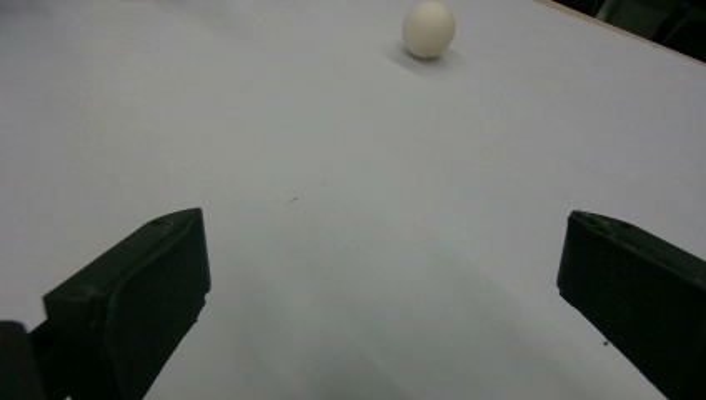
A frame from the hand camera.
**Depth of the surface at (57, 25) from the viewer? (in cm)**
About 25.8 centimeters from the camera.

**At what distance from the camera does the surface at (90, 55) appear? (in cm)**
About 24.1 centimeters from the camera.

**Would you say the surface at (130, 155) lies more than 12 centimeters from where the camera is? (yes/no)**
yes

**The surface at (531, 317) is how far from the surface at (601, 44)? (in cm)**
My estimate is 31.3 centimeters.

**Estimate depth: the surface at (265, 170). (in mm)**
I'd estimate 195 millimeters.

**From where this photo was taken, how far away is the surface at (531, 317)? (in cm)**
Looks like 15.9 centimeters.

